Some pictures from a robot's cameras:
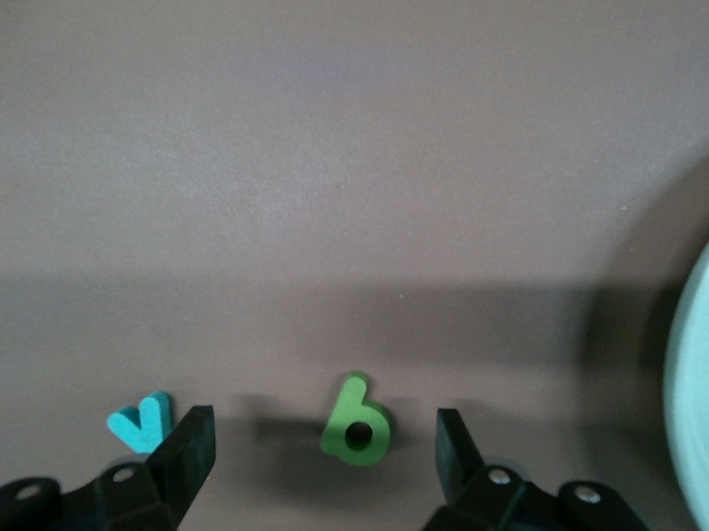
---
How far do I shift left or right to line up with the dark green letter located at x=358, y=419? Right 0.4 inches.
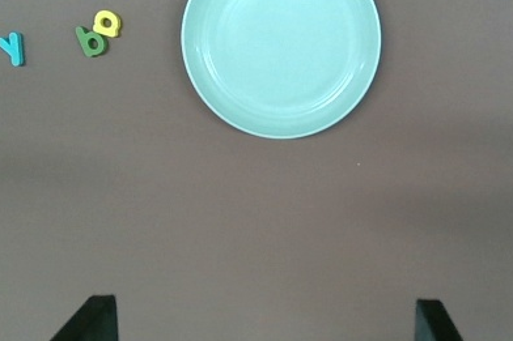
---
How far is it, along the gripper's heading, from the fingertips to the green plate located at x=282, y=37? 14.5 inches.
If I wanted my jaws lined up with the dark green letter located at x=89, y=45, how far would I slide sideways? Left 8.3 inches.
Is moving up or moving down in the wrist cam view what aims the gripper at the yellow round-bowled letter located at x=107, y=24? Up.
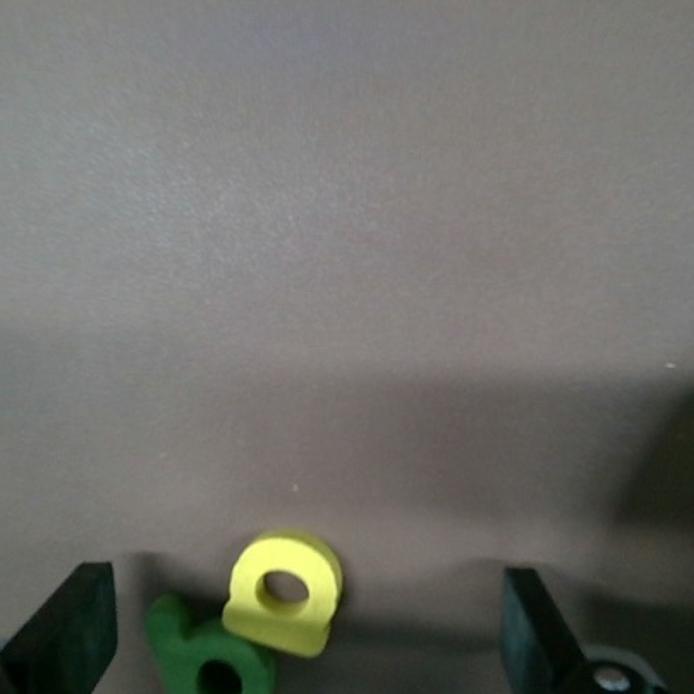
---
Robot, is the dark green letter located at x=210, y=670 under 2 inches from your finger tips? Yes.
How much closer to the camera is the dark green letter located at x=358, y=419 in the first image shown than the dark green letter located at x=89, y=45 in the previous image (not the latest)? 14.5 inches.
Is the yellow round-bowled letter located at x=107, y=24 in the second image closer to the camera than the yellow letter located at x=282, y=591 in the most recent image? No.
